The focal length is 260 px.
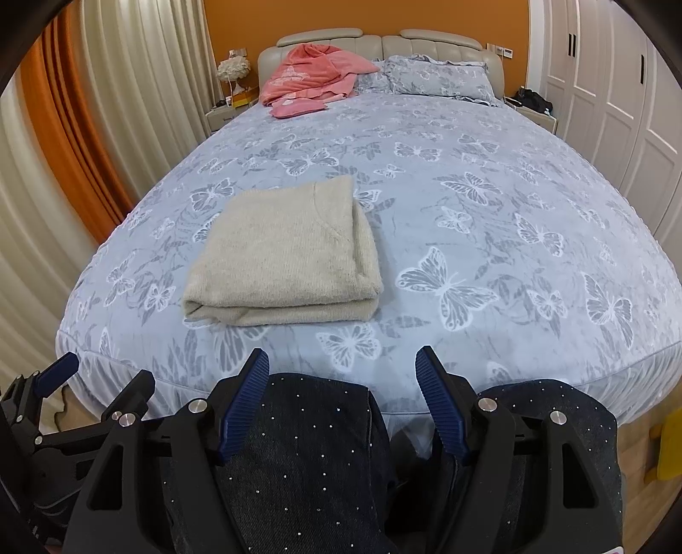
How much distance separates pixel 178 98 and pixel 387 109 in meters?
1.472

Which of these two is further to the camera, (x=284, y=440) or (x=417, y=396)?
(x=417, y=396)

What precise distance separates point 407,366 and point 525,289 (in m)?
0.212

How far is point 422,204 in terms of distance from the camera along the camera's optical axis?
17.34 inches

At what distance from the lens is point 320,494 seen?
15.0cm

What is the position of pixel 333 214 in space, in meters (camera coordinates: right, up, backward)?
(-0.012, 0.091, -0.330)

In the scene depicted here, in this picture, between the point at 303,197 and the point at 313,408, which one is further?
the point at 303,197

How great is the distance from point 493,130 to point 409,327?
944 millimetres

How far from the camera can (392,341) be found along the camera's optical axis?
0.931 feet

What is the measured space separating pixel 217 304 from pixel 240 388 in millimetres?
218

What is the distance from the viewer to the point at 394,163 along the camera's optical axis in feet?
1.825

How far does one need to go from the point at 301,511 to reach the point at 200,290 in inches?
9.78

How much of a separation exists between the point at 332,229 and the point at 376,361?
0.161m

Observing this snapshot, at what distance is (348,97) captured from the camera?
1.120 meters

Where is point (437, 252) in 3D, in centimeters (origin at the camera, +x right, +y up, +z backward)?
(13.8, 4.9, -36.5)

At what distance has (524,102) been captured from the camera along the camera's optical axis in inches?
53.92

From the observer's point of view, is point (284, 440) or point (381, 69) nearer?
point (284, 440)

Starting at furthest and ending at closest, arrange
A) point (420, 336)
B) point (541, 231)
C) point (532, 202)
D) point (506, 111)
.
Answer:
point (506, 111) > point (532, 202) > point (541, 231) > point (420, 336)

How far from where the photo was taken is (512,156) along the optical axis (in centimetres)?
59.8

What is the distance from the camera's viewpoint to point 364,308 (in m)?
0.289

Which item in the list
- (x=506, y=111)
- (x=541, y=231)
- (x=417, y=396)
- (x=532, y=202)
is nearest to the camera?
(x=417, y=396)

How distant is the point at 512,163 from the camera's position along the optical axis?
1.854ft

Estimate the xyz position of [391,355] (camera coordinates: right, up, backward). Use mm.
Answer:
(52, -74, -274)
